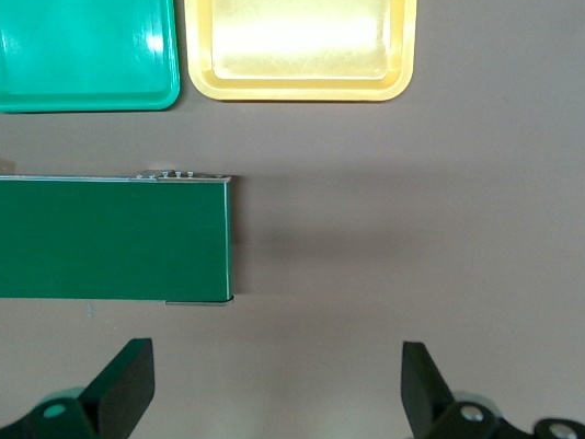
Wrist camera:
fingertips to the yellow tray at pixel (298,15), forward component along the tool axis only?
Approx. 376 millimeters.
